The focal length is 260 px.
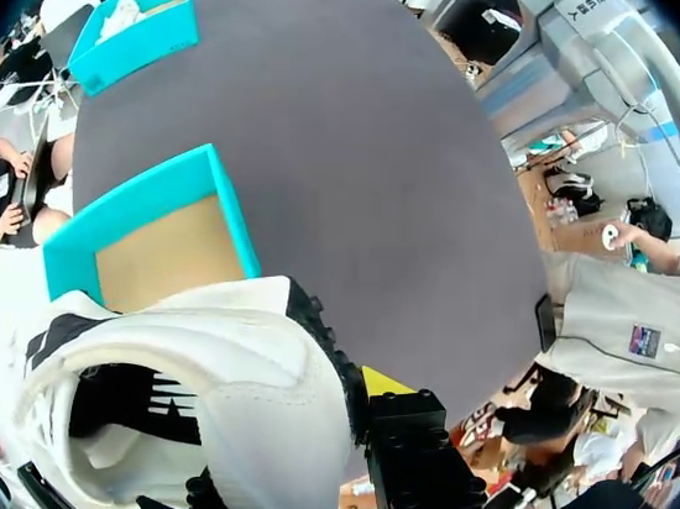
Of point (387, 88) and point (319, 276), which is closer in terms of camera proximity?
point (319, 276)

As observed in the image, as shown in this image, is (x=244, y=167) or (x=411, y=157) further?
(x=411, y=157)

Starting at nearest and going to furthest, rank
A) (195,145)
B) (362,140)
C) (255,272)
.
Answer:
(255,272) → (195,145) → (362,140)

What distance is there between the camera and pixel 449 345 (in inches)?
17.78

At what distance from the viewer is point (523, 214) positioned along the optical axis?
53.9 cm

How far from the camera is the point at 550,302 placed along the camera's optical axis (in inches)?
20.78

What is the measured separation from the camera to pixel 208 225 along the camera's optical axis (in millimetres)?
366

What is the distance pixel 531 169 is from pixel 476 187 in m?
1.782

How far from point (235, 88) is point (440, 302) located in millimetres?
565

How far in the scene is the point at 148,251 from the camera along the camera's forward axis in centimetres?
33.8

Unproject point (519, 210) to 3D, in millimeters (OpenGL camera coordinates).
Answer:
(448, 115, -536)

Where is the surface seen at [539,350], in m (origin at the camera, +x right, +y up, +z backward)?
(0.548, -0.252, -0.524)

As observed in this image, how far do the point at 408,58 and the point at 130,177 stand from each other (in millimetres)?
669

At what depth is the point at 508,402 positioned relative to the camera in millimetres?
1377

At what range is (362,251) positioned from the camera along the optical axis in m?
0.426

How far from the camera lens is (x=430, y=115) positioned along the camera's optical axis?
49.6cm

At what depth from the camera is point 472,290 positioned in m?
0.476

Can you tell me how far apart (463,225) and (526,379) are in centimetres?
162.5

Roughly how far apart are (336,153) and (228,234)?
8.93 inches

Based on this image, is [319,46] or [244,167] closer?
[244,167]

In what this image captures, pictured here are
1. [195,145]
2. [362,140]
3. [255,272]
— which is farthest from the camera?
[362,140]

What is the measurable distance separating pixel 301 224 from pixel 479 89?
3.313 feet

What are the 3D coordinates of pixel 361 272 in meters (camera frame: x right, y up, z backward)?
(0.035, -0.029, -0.423)
